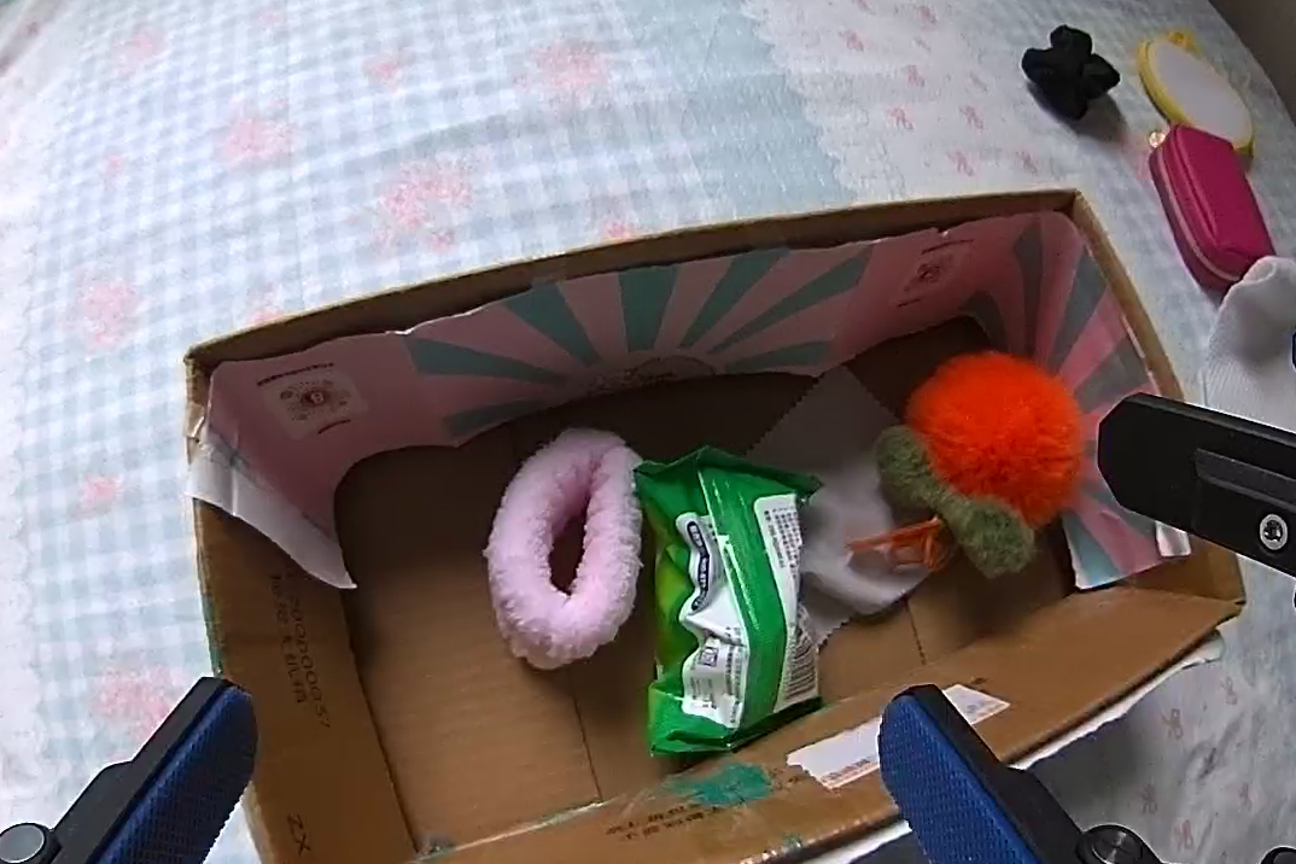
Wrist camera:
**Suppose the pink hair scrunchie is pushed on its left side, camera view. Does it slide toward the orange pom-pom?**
Yes.

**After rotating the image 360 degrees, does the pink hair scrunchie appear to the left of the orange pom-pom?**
Yes.

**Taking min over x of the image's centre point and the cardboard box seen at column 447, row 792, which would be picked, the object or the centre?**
The object.

